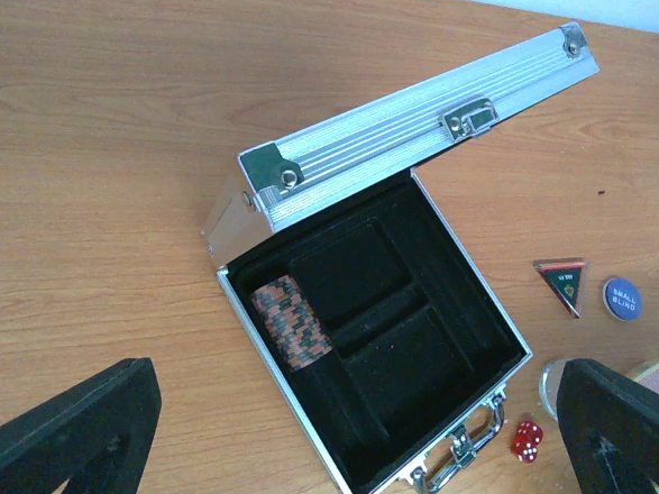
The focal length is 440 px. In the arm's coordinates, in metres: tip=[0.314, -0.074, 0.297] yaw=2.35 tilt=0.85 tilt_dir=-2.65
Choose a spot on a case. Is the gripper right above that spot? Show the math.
Case: at (326, 207)
Where the gripper would land: (249, 396)
Error right in the image ≈ 0.003 m
Error up in the image ≈ 0.063 m
Image right, in the arm's axes = (cos(yaw), sin(yaw)) = (cos(2.35), sin(2.35)) = (-0.703, 0.711)
Image up, in the arm's axes = (-sin(yaw), cos(yaw)) = (-0.711, -0.703)
Move = error right × image right + error up × image up = 0.003 × (-0.703, 0.711) + 0.063 × (-0.711, -0.703) = (-0.047, -0.042) m
New position = tip + move = (0.314, -0.074) + (-0.047, -0.042) = (0.267, -0.116) m
Length of the move = √((-0.047)² + (-0.042)²) = 0.063 m
Lined up (within 0.02 m)? 0.063 ≥ 0.02, so no
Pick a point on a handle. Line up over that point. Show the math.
Handle: at (465, 448)
Where the gripper would land: (249, 396)
Error right in the image ≈ 0.179 m
Error up in the image ≈ -0.042 m
Image right, in the arm's axes = (cos(yaw), sin(yaw)) = (cos(2.35), sin(2.35)) = (-0.703, 0.711)
Image up, in the arm's axes = (-sin(yaw), cos(yaw)) = (-0.711, -0.703)
Move = error right × image right + error up × image up = 0.179 × (-0.703, 0.711) + (-0.042) × (-0.711, -0.703) = (-0.096, 0.157) m
New position = tip + move = (0.314, -0.074) + (-0.096, 0.157) = (0.218, 0.083) m
Length of the move = √((-0.096)² + 0.157²) = 0.184 m
Lined up before moving (within 0.02 m)? 0.184 ≥ 0.02, so no
